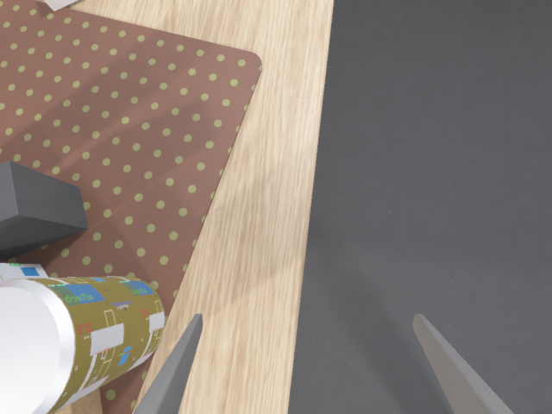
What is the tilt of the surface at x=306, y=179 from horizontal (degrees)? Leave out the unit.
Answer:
1
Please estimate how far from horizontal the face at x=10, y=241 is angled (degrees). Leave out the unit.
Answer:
90
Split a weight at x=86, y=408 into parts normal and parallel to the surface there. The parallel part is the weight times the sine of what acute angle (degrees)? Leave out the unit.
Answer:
90
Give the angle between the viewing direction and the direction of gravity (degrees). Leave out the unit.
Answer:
13
